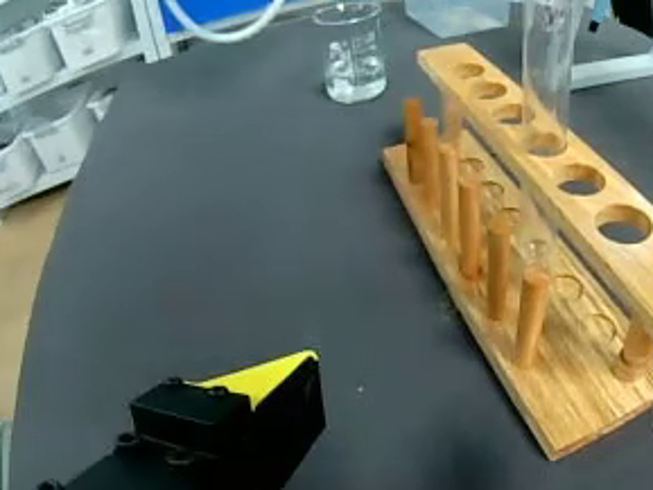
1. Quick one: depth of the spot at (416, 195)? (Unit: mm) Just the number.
297
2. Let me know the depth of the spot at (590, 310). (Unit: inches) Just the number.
8.1
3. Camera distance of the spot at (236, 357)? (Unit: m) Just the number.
0.258
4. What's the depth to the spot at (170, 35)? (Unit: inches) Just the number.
65.3
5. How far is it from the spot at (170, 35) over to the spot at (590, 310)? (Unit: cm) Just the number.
182.9
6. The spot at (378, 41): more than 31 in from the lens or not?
nope
